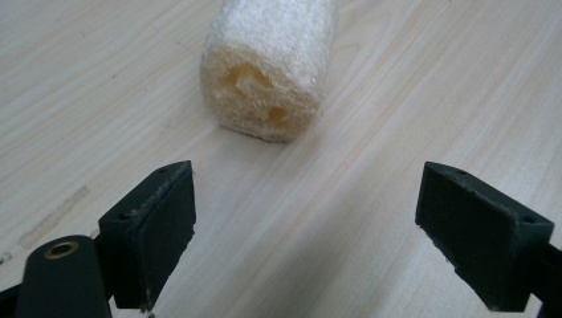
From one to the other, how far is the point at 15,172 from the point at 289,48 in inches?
6.68

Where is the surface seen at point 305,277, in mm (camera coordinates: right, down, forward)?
(11, 56, 135)

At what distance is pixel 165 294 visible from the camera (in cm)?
13.4

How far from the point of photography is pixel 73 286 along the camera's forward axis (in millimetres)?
51

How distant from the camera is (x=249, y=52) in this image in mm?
114

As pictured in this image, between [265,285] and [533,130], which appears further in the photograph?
[533,130]

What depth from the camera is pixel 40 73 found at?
0.19m

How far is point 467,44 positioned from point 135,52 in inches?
9.06

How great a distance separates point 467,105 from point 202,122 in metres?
0.16

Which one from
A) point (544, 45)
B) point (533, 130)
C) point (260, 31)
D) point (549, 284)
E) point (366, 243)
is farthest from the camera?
point (544, 45)

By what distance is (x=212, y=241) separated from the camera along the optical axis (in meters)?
0.14

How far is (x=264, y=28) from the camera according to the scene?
0.393 feet

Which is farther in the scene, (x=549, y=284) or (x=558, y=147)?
(x=558, y=147)

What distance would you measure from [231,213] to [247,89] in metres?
0.06

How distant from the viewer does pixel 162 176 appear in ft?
0.27

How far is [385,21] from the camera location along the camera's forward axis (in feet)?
0.68

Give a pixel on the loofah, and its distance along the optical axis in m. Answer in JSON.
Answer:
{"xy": [265, 68], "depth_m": 0.117}

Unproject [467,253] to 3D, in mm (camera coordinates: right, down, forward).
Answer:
(49, 25, 76)
